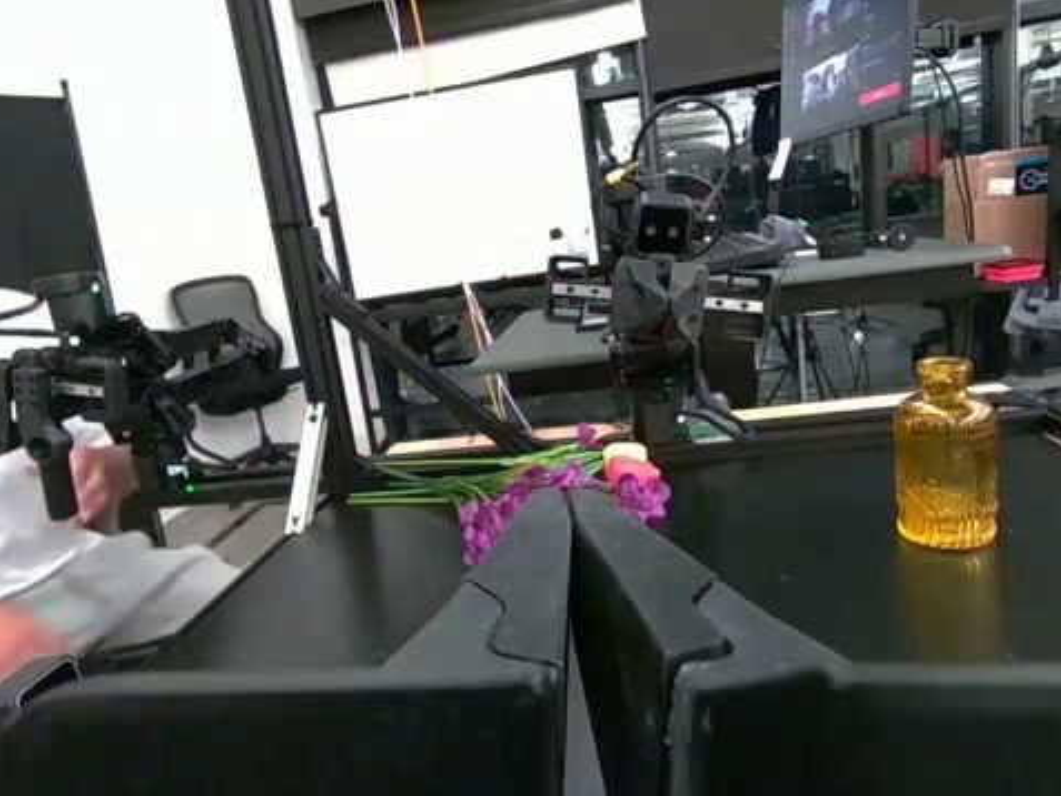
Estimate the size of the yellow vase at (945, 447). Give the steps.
Physical size ≈ 13.3 cm
Edges: (942, 358), (949, 547)
Apparent size = √((949 − 942)² + (547 − 358)²) = 189 px
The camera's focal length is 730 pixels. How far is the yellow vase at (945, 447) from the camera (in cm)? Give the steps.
Depth = focal length × physical size ÷ apparent size = 730 × 13.3 ÷ 189 = 51.4 cm
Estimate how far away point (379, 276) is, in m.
3.568
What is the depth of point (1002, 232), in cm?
218.0
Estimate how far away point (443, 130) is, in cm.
336.6
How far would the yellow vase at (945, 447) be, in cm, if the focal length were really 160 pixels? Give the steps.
Depth = focal length × physical size ÷ apparent size = 160 × 13.3 ÷ 189 = 11.3 cm
